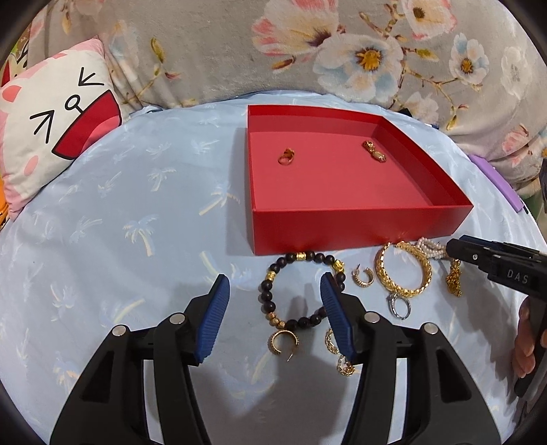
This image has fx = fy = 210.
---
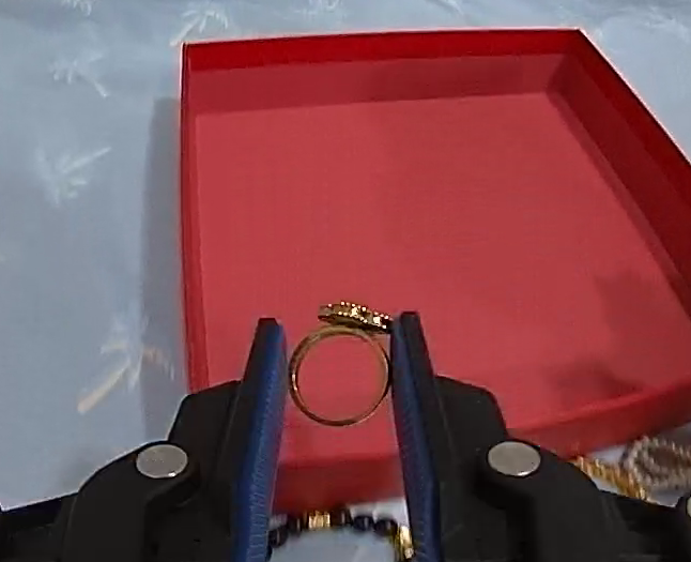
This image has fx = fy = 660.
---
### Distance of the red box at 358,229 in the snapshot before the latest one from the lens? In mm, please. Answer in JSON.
{"estimate_mm": 154}

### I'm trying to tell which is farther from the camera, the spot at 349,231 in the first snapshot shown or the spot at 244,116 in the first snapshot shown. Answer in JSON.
{"estimate": "spot at 244,116 in the first snapshot shown"}

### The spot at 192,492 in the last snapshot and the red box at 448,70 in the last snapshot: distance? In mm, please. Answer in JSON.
{"estimate_mm": 340}

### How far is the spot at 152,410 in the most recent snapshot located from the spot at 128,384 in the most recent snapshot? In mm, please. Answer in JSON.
{"estimate_mm": 16}

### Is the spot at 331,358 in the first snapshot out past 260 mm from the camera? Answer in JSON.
{"estimate": false}

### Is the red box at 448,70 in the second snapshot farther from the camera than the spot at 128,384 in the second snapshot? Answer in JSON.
{"estimate": true}

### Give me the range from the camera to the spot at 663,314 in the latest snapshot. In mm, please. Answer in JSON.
{"estimate_mm": 294}

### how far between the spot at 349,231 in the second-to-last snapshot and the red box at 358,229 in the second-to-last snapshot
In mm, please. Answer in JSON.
{"estimate_mm": 8}

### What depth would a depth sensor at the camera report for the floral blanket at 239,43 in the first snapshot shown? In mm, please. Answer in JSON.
{"estimate_mm": 322}

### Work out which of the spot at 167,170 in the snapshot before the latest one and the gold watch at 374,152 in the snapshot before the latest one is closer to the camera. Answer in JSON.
{"estimate": "spot at 167,170 in the snapshot before the latest one"}

